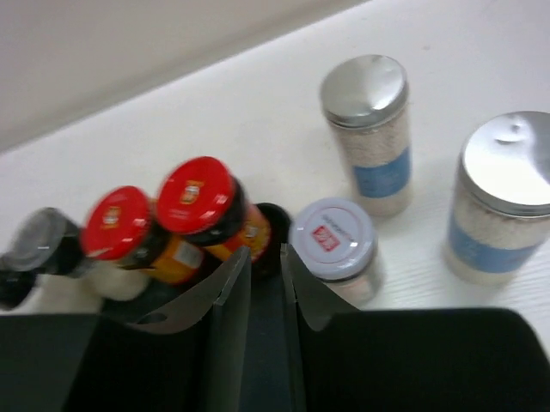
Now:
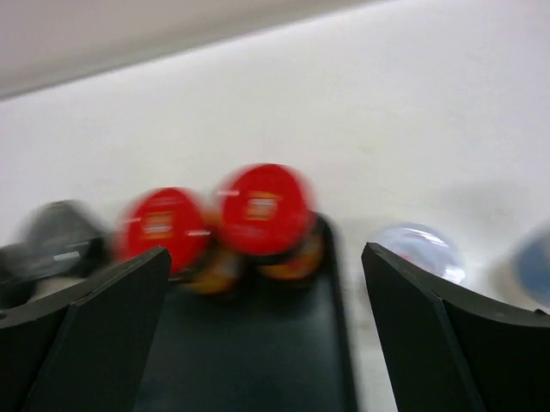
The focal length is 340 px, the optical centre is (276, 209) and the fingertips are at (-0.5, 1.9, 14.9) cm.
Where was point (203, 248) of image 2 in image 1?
[147, 233]
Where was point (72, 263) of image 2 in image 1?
[45, 259]
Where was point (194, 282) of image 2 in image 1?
[153, 268]
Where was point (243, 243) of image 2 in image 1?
[174, 225]
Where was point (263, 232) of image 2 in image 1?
[188, 213]
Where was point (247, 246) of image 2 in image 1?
[177, 227]
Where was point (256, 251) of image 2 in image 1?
[183, 230]
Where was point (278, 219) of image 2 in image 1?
[200, 201]
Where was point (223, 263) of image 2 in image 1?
[180, 248]
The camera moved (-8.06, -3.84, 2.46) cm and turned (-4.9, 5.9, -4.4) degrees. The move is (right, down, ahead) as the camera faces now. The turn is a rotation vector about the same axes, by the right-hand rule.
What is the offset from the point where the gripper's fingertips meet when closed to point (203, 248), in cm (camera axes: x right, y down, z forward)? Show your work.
In image 1: (147, 233)
Lens distortion: small
Without the rotation = (147, 233) rotated by (4.9, -5.9, 4.4) degrees = (105, 193)
Disparity in x = 105 - 203 = -98 px
Pixels from centre = 105 - 276 = -171 px
Depth = (focal length * move right - pixels from centre * move ahead) / disparity = (340 * (-8.06) - (-171) * 2.46) / (-98) = (-2740.4 - (-420.66)) / (-98) = -2319.74 / (-98) = 23.7 cm
Right of the camera = (x - centre x) * depth / focal length = (203 - 276) * 23.7 / 340 = -5.1 cm
Down from the camera = (y - centre y) * depth / focal length = (248 - 209) * 23.7 / 340 = 2.7 cm
Offset = (right, down, depth) - fingertips = (-5.1, 2.7, 23.7) - (-0.5, 1.9, 14.9) = (-4.6, 0.8, 8.8) cm
Between the fingers? no
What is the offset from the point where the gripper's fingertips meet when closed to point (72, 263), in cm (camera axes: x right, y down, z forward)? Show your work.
In image 1: (45, 259)
Lens distortion: small
Without the rotation = (45, 259) rotated by (4.9, -5.9, 4.4) degrees = (-11, 212)
Disparity in x = -11 - 72 = -83 px
Pixels from centre = -11 - 276 = -287 px
Depth = (focal length * move right - pixels from centre * move ahead) / disparity = (340 * (-8.06) - (-287) * 2.46) / (-83) = (-2740.4 - (-706.02)) / (-83) = -2034.38 / (-83) = 24.5 cm
Right of the camera ~ -14.9 cm
Down from the camera ~ 4.0 cm
Offset = (right, down, depth) - fingertips = (-14.9, 4.0, 24.5) - (-0.5, 1.9, 14.9) = (-14.4, 2.1, 9.6) cm
Between the fingers? no
